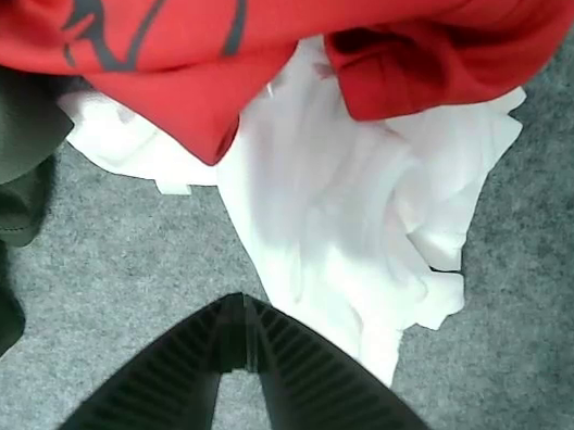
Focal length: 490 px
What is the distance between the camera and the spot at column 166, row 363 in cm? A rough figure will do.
10 cm from the camera.
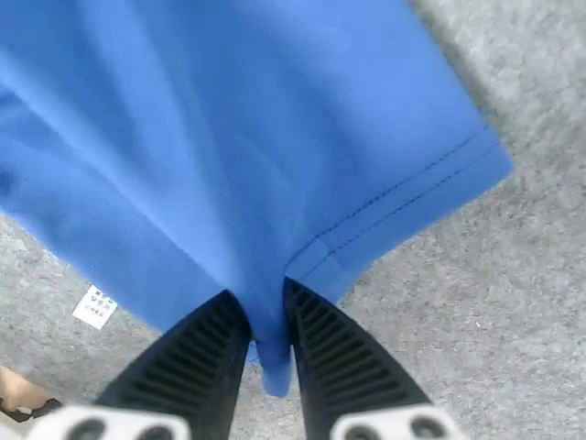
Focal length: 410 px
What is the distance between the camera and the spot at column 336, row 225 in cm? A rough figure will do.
16 cm from the camera.
